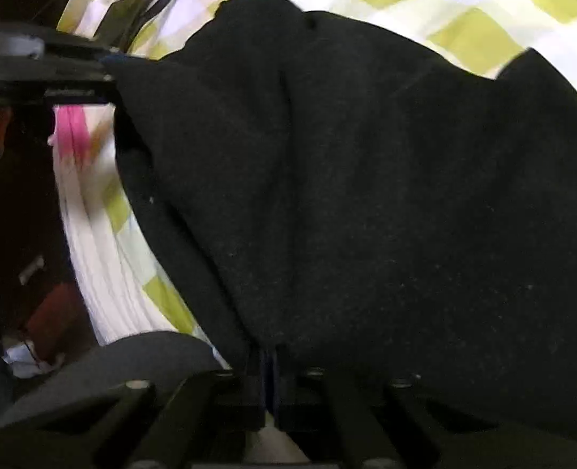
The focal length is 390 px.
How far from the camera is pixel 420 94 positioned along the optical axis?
0.611 feet

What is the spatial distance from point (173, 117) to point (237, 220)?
3.22 inches

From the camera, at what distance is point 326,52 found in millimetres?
225

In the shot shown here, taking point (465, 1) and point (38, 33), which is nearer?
point (38, 33)

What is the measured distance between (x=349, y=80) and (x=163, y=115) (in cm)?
10.8

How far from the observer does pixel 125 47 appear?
449 mm

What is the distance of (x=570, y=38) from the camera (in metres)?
0.222

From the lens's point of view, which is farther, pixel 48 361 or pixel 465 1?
pixel 48 361

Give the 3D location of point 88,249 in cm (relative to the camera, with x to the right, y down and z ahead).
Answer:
(-16.3, 1.1, 29.7)

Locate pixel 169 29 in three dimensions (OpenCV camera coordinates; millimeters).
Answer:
(-134, -242, 406)

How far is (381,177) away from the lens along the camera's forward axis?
0.173 metres

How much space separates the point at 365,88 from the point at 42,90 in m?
0.185

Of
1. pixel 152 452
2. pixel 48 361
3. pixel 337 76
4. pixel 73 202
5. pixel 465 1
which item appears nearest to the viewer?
pixel 152 452

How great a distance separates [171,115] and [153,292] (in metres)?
0.115

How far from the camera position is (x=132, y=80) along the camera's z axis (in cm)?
21.9

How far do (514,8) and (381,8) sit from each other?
0.117 m

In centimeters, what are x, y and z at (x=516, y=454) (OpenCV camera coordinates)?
(4.2, 3.8, 5.4)

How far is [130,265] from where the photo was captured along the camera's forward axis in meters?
0.268

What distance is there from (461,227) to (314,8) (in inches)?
10.93

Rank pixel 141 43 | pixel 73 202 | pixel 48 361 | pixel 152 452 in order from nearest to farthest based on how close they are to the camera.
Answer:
pixel 152 452
pixel 73 202
pixel 141 43
pixel 48 361

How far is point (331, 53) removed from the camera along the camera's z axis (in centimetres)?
22.4

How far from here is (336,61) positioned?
21.9 cm
